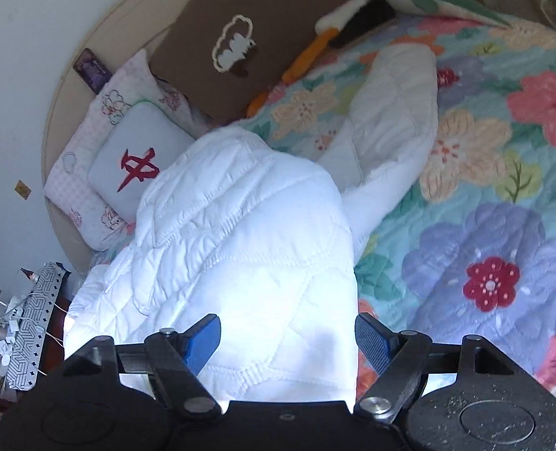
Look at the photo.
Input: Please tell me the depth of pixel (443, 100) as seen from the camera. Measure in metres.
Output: 0.329 metres
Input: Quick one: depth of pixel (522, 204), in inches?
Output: 7.6 inches
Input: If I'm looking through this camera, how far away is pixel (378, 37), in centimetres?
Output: 55.5 centimetres
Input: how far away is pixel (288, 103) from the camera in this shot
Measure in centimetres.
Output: 60.7 centimetres
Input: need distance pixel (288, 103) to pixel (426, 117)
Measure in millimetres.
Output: 375 millimetres
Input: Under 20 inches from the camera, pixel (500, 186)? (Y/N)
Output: Y
